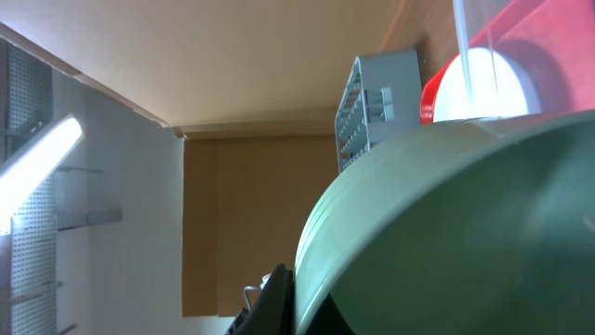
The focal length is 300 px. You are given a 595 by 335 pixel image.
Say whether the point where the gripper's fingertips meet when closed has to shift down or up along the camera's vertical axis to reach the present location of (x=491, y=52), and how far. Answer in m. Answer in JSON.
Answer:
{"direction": "up", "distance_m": 0.148}

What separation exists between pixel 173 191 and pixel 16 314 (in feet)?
3.913

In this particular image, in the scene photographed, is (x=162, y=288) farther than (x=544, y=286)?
Yes

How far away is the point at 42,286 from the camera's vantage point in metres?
2.031

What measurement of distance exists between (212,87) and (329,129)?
505 mm

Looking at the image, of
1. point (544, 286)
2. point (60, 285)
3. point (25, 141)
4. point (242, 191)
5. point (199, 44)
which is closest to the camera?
point (544, 286)

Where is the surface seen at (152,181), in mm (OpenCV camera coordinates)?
(-1179, 127, 2484)

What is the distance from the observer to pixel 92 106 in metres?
2.578

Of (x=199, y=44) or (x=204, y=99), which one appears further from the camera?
(x=204, y=99)

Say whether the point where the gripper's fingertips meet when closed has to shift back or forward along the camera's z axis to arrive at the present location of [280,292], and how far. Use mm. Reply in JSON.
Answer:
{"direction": "back", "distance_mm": 23}

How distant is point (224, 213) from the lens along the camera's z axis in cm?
118.4

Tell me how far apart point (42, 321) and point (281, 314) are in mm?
2800

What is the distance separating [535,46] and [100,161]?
9.504 feet

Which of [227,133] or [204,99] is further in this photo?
[227,133]

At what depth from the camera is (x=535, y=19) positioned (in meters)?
0.259

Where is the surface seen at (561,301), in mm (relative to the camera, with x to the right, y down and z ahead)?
(105, 53, 117)

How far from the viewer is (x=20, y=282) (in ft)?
6.247

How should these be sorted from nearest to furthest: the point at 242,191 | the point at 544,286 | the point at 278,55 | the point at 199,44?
1. the point at 544,286
2. the point at 199,44
3. the point at 278,55
4. the point at 242,191

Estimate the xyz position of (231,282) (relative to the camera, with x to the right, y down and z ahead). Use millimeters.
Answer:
(-238, 439, 1140)

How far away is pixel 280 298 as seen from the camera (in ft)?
0.228

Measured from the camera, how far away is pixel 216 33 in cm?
63.7

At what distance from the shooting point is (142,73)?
790 mm

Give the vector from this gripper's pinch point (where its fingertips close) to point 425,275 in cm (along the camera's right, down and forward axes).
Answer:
(5.8, 1.3, 3.8)

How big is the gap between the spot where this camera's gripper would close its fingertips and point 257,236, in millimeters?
1109

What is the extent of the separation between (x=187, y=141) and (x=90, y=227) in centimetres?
179.3

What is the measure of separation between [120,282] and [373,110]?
2.585 metres

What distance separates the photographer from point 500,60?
0.282m
